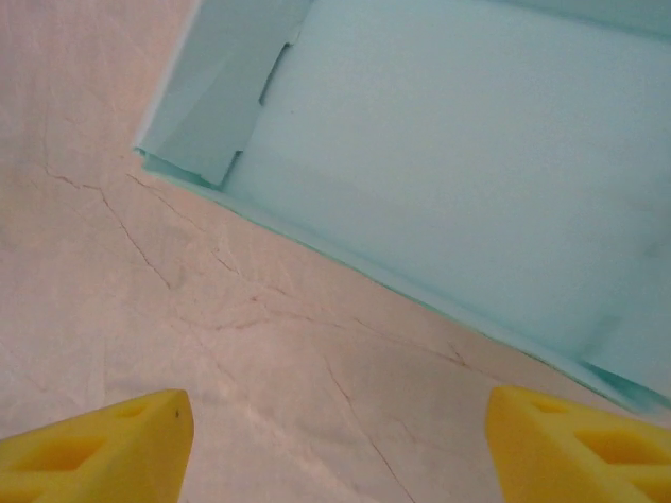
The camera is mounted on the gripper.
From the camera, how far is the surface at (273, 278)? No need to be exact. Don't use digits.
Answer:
fifteen centimetres
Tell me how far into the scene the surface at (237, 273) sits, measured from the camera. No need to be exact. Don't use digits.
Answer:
sixteen centimetres
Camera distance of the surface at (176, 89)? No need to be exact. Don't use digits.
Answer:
thirteen centimetres
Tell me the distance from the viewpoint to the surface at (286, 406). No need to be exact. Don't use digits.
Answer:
fifteen centimetres
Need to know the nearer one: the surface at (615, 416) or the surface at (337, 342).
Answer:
the surface at (615, 416)
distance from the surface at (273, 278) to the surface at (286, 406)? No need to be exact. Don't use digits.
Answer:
five centimetres
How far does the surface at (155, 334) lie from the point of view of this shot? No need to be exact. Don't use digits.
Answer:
seventeen centimetres
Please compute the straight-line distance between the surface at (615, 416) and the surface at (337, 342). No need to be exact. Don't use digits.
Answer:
nine centimetres
